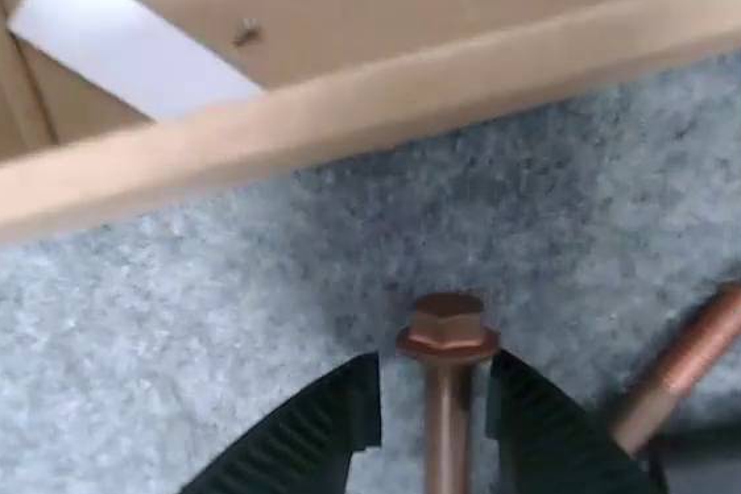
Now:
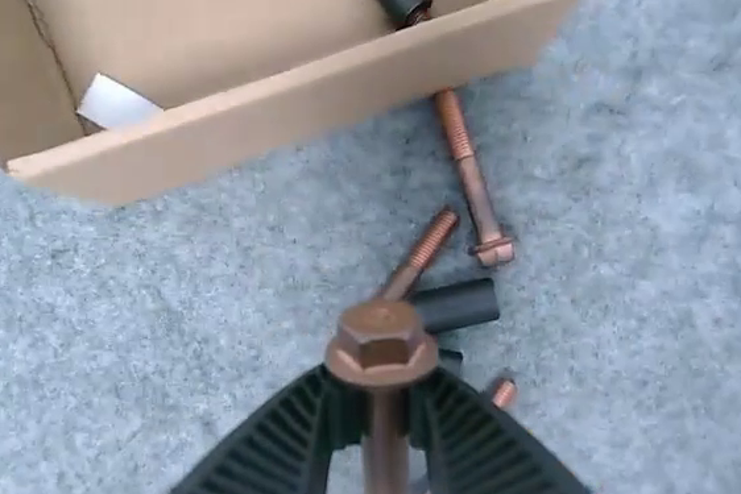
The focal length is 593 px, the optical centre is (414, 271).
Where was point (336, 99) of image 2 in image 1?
[637, 73]
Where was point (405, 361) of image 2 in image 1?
moved
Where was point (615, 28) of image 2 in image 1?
out of view
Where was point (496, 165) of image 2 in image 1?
out of view
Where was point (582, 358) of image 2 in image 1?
out of view
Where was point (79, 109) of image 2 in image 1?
[14, 19]
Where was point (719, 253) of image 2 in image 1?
out of view
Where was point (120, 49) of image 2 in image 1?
out of view
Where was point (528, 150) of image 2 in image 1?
out of view
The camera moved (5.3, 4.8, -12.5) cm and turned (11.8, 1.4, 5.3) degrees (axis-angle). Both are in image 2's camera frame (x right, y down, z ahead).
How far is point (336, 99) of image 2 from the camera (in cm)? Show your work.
In image 1: (637, 73)
Lens distortion: small
Corrected for the turn = (637, 73) rotated by (-11.8, -1.4, -5.3) degrees = (598, 185)
Parallax in x = 598 − 336 = 262 px
Pixels from centre = 598 − 414 = 184 px
Depth = (focal length × move right − pixels from centre × move ahead) / parallax = (593 × 5.3 − 184 × (-12.5)) / 262 = (3142.9 − (-2300)) / 262 = 5442.9 / 262 = 20.8 cm
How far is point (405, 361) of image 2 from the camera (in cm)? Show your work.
In image 1: it moved, so can't triangulate
Depth ≈ 11.6 cm
